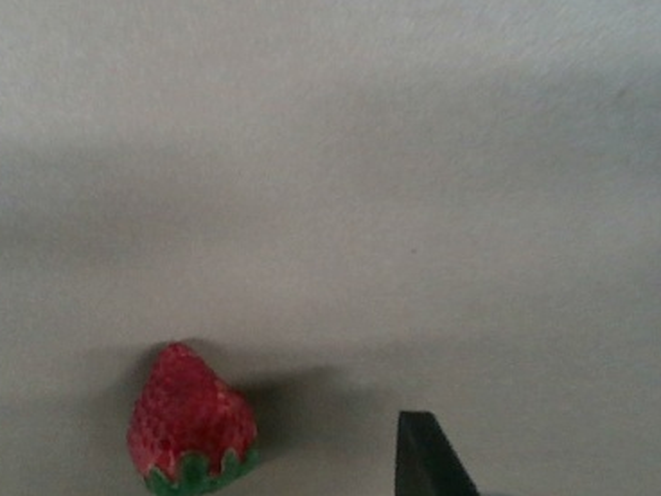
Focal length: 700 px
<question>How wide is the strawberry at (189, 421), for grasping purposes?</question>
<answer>approximately 1.2 inches</answer>
